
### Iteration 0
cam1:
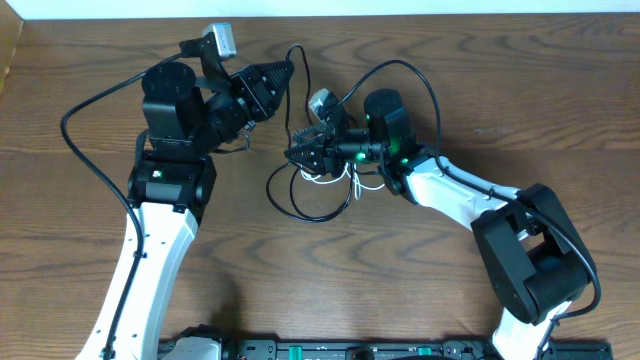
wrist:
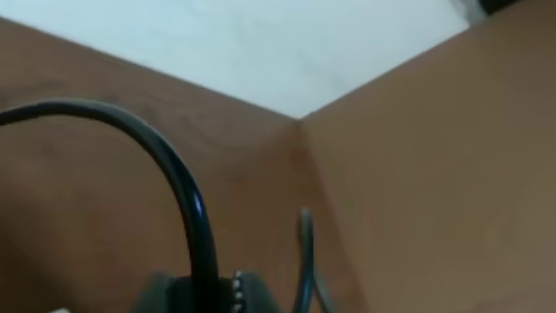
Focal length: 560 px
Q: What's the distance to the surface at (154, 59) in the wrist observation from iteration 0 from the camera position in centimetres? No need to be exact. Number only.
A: 74
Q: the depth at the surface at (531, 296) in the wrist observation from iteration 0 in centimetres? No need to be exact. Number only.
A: 94

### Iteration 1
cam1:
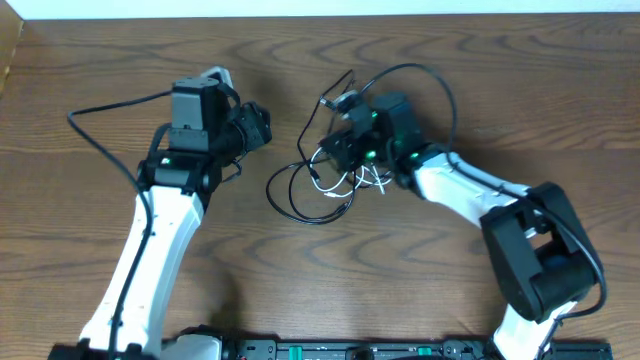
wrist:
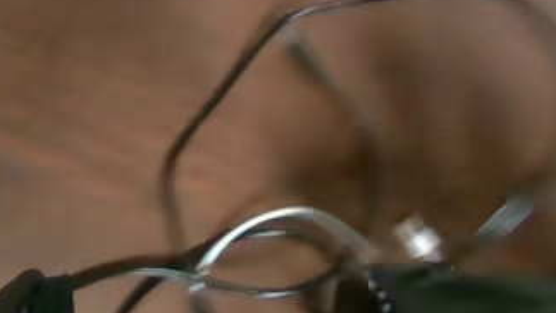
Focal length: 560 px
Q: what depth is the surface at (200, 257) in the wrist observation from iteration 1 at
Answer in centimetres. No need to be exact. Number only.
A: 31
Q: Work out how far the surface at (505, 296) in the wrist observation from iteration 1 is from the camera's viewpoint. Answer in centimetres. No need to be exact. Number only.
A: 22
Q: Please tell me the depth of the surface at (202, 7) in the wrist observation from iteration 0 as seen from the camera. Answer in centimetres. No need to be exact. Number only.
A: 66
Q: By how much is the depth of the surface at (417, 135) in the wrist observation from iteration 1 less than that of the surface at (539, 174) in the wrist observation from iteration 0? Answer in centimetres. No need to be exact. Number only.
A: 55
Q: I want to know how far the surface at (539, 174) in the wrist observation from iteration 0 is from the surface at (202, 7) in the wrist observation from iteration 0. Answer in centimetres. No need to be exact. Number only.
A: 61
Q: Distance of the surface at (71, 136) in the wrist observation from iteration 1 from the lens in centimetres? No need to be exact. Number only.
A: 27
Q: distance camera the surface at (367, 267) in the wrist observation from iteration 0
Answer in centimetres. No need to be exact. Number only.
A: 106
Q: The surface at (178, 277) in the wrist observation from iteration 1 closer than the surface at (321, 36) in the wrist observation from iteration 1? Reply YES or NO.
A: YES
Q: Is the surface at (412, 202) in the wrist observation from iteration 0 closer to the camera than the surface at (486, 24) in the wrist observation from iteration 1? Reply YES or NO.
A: NO
